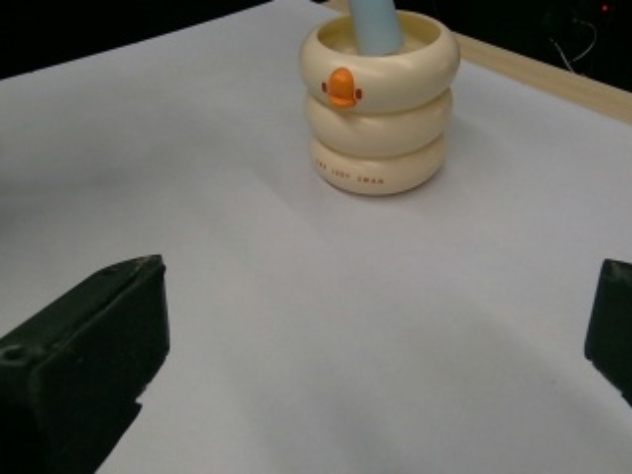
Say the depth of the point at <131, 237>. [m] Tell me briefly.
The estimated depth of the point at <131, 237> from the camera is 0.304 metres.
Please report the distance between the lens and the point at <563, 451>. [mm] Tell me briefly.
The camera sees the point at <563, 451> at a depth of 177 millimetres.
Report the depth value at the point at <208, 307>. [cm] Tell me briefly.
Looking through the camera, the point at <208, 307> is about 25.4 centimetres away.
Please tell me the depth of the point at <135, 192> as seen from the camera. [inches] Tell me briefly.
Along the camera's viewing axis, the point at <135, 192> is 13.4 inches out.
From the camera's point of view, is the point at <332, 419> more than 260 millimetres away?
no
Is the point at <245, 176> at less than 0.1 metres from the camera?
no
